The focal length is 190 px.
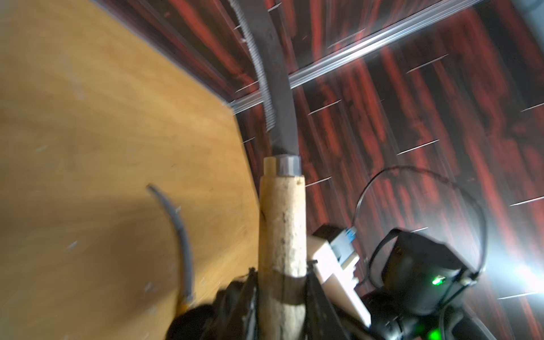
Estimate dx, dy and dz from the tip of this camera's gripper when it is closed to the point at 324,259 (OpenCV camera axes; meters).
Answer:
(0.042, 0.025, 0.081)

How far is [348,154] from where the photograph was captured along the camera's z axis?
0.64 m

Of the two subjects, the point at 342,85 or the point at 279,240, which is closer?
the point at 279,240

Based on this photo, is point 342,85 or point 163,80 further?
point 342,85

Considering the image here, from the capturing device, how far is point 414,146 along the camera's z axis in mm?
598

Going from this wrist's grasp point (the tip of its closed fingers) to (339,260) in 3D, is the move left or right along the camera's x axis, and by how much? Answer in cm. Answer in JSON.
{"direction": "right", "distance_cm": 5.9}

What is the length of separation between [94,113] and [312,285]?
1.017 feet

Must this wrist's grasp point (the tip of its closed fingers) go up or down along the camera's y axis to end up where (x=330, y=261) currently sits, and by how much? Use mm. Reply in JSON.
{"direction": "down", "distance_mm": 28}

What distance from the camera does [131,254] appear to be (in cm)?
22.7

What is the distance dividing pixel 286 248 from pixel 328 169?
0.61m

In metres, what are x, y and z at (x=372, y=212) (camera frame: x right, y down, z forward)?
(0.303, 0.120, 0.618)

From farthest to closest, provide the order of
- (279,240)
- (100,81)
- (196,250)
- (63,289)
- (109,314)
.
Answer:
(196,250) → (100,81) → (109,314) → (63,289) → (279,240)

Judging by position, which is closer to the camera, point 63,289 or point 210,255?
point 63,289

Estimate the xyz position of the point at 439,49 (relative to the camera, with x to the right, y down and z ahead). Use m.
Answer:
(0.504, -0.361, 0.597)

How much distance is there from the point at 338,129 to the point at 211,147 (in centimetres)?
42.2

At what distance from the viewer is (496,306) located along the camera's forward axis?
534 mm

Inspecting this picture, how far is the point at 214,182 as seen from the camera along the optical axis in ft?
1.44

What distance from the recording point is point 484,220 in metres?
0.54

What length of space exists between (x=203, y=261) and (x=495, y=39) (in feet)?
3.15

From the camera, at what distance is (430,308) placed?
20.0 cm

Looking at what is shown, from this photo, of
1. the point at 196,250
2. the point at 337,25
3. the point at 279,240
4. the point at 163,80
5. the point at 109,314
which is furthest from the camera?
the point at 337,25

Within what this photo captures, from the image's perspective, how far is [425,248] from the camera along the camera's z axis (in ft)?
0.67

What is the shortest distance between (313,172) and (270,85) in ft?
2.01

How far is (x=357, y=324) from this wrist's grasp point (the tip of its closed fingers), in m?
0.14

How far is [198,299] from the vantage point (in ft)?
0.98

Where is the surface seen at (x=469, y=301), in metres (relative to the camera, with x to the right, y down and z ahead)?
(0.553, 0.351, 0.549)

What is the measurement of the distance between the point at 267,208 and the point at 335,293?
16.7cm
